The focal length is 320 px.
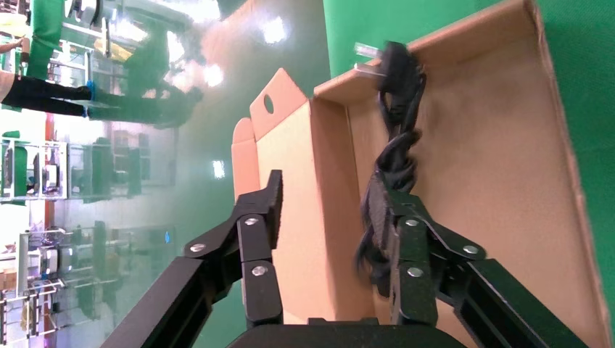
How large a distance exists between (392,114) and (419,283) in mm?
177

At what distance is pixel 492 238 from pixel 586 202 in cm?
6.0

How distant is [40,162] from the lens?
424.2 centimetres

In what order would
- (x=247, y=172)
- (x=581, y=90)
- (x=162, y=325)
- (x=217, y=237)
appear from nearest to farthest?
(x=162, y=325) < (x=217, y=237) < (x=581, y=90) < (x=247, y=172)

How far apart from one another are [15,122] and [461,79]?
17.762ft

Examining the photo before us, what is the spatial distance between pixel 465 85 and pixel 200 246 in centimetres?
23.1

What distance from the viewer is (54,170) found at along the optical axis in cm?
436.7

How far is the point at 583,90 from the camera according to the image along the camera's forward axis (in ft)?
0.655

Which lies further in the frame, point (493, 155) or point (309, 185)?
point (309, 185)

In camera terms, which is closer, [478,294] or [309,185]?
[478,294]

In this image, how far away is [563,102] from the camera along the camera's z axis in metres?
0.207

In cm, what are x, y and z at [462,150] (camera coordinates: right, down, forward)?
(12.2, -2.2, 24.9)

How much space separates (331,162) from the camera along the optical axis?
306 mm

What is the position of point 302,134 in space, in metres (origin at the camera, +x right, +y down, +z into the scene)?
(-0.006, -0.043, 0.316)

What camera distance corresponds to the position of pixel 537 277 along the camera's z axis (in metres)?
0.216

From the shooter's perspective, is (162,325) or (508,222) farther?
(508,222)

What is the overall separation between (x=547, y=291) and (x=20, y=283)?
5464 mm

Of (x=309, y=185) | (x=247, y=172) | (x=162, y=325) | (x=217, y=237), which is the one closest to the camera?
(x=162, y=325)

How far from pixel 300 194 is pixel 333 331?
262 mm

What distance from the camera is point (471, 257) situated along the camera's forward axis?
0.350 feet

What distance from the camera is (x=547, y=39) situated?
21.2 cm

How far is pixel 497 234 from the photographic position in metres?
0.232

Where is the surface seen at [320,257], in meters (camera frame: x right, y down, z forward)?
(0.011, 0.077, 0.309)
